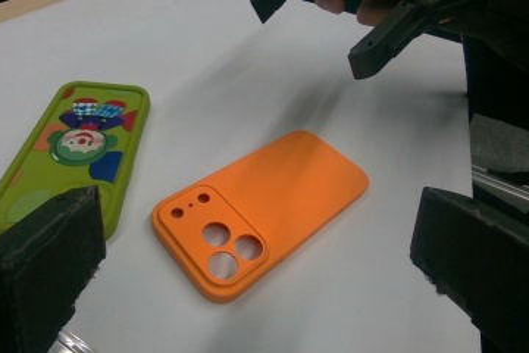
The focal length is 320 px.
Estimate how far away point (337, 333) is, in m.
0.175
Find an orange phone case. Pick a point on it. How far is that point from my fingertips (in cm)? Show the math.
Where the fingertips would meet: at (256, 197), depth ≈ 11.4 cm
Orange phone case: at (256, 212), depth ≈ 20.6 cm
Forward = object depth − fingertip depth = 20.6 − 11.4 = 9.2 cm
Right of the fingertips ≈ 0.8 cm
Down from the fingertips ≈ 1.6 cm
Straight-line distance = √(forward² + right² + down²) = √(9.2² + 0.8² + 1.6²) = 9.4 cm
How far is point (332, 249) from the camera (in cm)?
21.1
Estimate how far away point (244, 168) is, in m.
0.231
